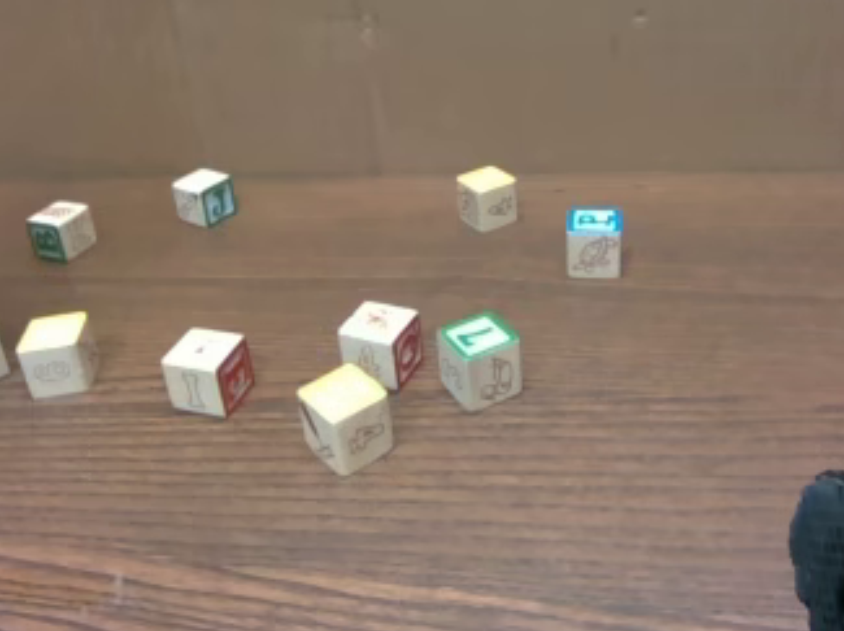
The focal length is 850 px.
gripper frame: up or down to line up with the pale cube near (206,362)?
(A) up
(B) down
B
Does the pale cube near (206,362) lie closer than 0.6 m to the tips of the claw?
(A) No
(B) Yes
B
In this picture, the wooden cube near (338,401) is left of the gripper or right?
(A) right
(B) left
B
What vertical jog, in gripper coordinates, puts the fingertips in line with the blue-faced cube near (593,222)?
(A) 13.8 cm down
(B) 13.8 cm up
A
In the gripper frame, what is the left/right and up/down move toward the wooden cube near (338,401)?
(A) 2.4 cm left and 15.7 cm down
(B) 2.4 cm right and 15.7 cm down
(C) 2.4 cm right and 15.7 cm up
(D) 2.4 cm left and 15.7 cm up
A
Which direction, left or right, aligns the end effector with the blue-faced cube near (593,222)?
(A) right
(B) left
A
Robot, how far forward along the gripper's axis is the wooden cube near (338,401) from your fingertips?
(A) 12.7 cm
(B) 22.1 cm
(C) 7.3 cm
B
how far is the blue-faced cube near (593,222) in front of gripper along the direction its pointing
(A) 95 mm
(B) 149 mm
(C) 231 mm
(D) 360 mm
D
